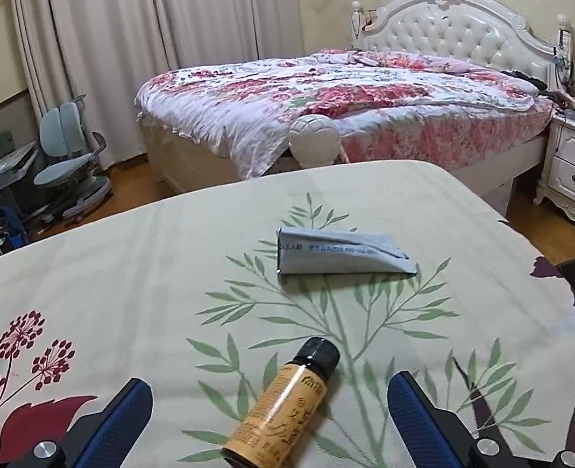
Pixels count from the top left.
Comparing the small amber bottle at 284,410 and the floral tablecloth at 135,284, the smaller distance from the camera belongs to the small amber bottle.
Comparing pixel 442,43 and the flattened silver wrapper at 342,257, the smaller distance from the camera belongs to the flattened silver wrapper at 342,257.
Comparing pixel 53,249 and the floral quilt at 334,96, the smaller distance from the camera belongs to pixel 53,249.
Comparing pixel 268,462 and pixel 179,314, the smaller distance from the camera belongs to pixel 268,462.
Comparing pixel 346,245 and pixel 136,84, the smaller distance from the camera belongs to pixel 346,245.
